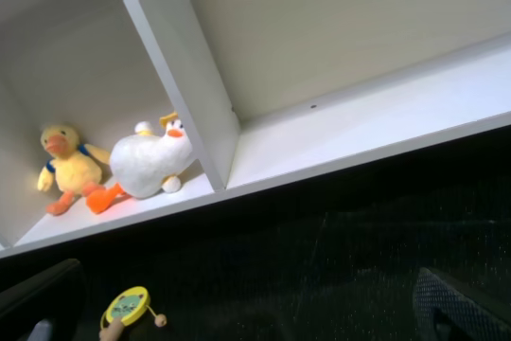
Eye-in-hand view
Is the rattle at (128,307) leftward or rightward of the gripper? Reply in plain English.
Relative to my fingers, the rattle at (128,307) is on my left.
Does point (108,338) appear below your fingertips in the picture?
Yes.
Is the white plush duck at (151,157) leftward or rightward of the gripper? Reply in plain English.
Relative to my fingers, the white plush duck at (151,157) is on my left.
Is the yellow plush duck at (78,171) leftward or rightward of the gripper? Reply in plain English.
Relative to my fingers, the yellow plush duck at (78,171) is on my left.
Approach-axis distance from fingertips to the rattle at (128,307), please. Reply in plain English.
Measured along the approach axis, the fingertips are short of the rattle at (128,307) by 15.7 centimetres.
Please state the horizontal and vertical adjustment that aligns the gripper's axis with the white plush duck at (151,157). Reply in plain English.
To center the white plush duck at (151,157) on the tool axis, the gripper moves 9.6 centimetres left and 7.3 centimetres down.
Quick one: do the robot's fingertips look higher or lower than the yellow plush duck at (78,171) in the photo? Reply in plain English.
In the photo, the robot's fingertips appear lower than the yellow plush duck at (78,171).
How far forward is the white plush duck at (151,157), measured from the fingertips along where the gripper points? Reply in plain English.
Along the tool axis, the white plush duck at (151,157) sits beyond the tool tip by 24.4 centimetres.
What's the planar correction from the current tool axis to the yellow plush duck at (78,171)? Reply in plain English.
Aligning the claw with the yellow plush duck at (78,171) in the gripper's own frame takes 23.3 centimetres left and 13.5 centimetres down.
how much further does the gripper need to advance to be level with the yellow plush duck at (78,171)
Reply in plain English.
The approach depth from the fingertips to the yellow plush duck at (78,171) is about 32.4 centimetres.
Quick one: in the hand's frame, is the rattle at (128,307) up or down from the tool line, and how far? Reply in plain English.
The up/down move of the end effector in its own frame that lines it up with the rattle at (128,307) is 21.3 centimetres down.
